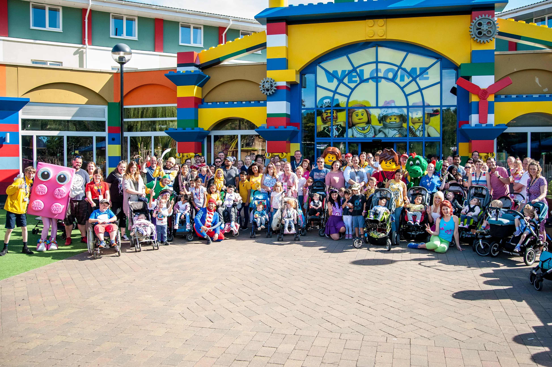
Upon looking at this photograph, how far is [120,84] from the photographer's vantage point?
39.2ft

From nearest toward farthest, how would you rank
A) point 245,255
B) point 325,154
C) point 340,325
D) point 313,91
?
point 340,325
point 245,255
point 325,154
point 313,91

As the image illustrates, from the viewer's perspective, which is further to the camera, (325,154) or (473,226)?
(325,154)

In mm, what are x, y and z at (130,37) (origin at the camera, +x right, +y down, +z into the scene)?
(-7821, -7847, 23578)

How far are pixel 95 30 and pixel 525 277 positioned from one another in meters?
22.9

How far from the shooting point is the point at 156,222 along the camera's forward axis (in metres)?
9.73

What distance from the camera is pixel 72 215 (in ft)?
32.7

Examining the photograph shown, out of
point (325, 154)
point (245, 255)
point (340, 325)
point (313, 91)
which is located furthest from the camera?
point (313, 91)

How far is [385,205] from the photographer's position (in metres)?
9.48

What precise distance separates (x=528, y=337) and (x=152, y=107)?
16123mm

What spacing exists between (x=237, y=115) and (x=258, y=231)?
6578mm

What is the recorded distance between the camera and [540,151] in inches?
578

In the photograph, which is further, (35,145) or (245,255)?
(35,145)

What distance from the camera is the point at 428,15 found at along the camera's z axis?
14375mm

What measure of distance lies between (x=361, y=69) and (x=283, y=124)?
330cm

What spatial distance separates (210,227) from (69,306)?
178 inches

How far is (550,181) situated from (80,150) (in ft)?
54.6

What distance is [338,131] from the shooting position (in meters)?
15.6

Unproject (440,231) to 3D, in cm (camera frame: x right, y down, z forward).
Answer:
(338, 98, 902)

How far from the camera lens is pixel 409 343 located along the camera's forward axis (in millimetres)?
4684

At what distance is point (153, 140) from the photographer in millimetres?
18406

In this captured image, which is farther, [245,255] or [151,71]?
[151,71]

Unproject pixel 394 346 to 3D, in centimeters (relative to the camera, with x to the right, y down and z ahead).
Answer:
(124, 171, 460)
